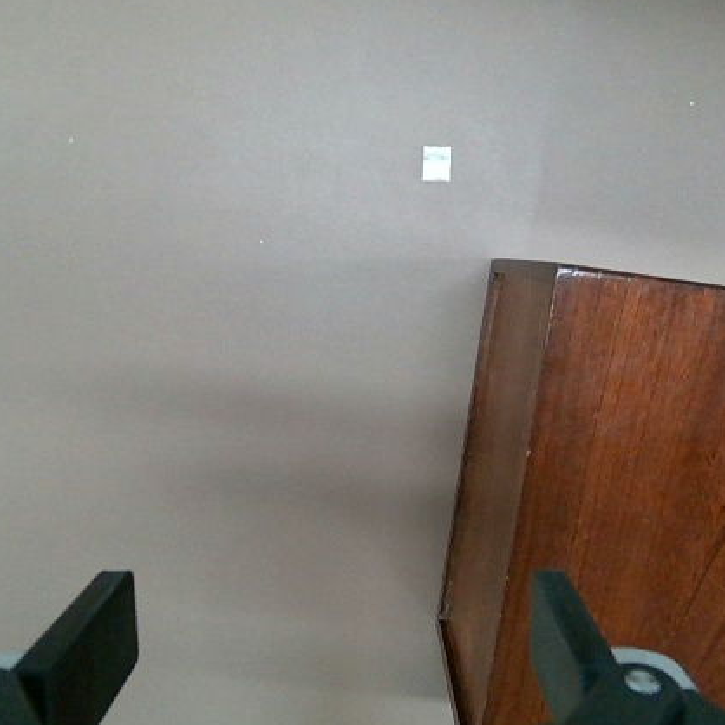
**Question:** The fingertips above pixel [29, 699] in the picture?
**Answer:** yes

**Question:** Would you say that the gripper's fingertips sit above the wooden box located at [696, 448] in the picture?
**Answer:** no

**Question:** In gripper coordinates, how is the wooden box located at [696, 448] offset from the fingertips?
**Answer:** right 20.1 centimetres / down 2.7 centimetres / forward 23.5 centimetres

